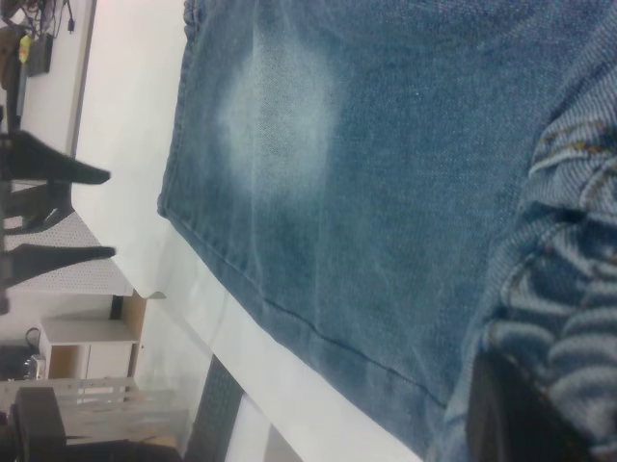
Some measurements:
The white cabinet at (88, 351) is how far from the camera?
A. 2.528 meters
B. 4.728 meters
A. 2.528 meters
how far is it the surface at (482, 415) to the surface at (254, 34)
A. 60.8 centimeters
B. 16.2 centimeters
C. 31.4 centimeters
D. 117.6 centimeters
C. 31.4 centimeters
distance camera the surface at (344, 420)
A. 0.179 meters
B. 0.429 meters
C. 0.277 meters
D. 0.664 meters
C. 0.277 meters
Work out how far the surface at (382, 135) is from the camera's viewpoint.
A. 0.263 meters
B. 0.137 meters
A. 0.263 meters
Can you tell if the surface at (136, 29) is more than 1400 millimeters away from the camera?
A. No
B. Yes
A. No
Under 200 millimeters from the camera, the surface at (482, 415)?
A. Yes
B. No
A. Yes
